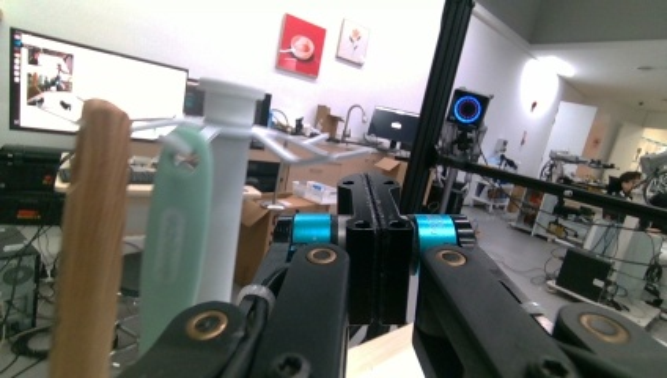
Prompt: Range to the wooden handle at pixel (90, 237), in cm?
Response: about 9.5 cm

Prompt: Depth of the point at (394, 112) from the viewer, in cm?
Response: about 362.7 cm

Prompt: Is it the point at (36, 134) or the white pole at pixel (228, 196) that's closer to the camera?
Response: the white pole at pixel (228, 196)

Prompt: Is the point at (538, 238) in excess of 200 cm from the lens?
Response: yep

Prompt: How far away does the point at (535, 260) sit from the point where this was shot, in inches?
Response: about 140.9 in

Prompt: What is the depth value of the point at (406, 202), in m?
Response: about 1.500 m

